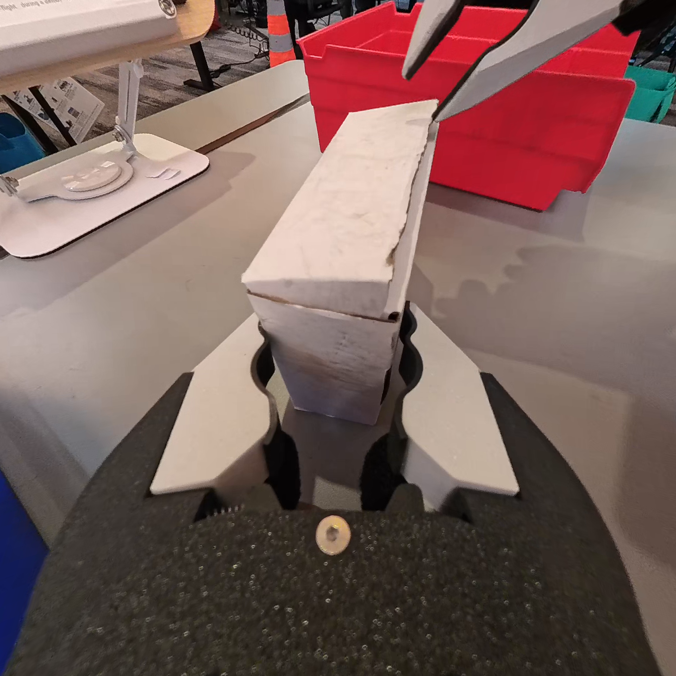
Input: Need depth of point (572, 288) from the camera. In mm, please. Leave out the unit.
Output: 226
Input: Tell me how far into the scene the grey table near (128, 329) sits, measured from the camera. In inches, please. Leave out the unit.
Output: 9
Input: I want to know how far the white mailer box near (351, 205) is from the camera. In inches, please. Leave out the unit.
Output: 4
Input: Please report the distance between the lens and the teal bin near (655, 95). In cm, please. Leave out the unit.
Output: 143
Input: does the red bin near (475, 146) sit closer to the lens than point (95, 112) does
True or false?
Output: True
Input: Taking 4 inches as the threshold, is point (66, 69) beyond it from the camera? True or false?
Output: True
